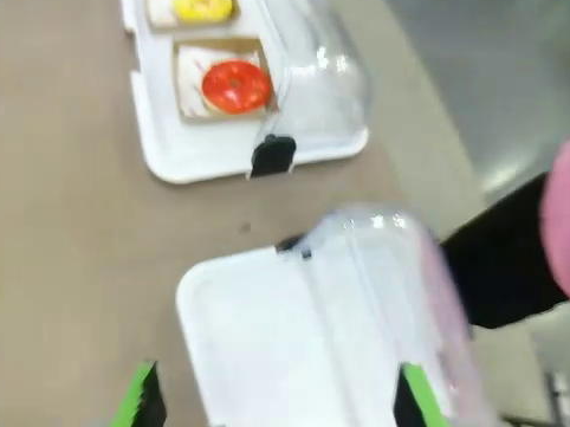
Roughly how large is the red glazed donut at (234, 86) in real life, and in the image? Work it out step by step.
True size ≈ 9.3 cm
Opposite edges: (201, 87), (270, 87)
Size in pixels = 270 − 201 = 69 px
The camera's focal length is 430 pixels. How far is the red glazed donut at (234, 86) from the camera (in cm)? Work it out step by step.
Distance = focal length × true size / size in pixels = 430 × 9.3 / 69 = 58.0 cm
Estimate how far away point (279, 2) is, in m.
0.412
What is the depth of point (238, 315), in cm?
48.6
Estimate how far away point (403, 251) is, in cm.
35.5
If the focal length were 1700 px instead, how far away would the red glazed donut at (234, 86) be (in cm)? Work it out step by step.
Distance = focal length × true size / size in pixels = 1700 × 9.3 / 69 = 229.1 cm
